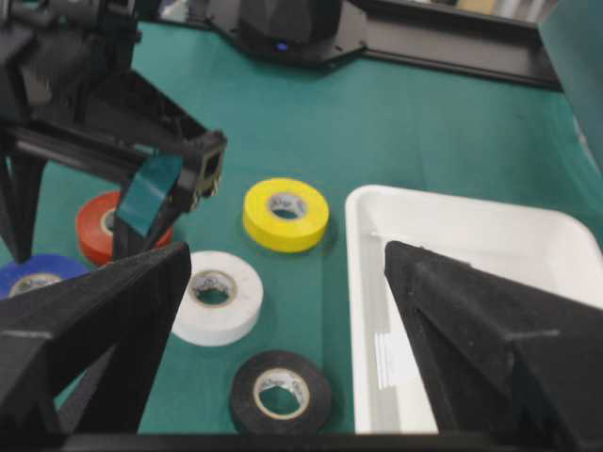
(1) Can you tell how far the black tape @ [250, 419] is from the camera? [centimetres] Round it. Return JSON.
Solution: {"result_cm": 37}
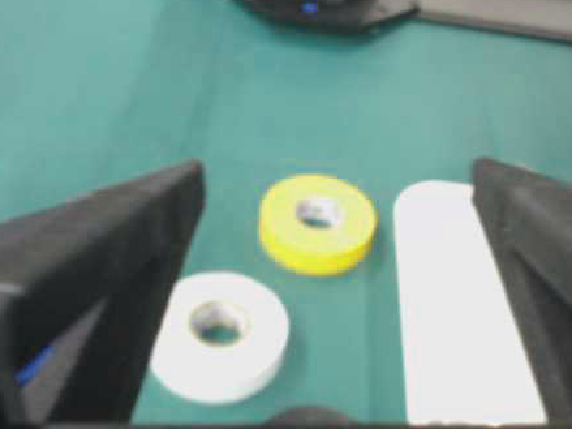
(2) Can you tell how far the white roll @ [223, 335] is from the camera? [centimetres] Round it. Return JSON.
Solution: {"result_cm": 47}
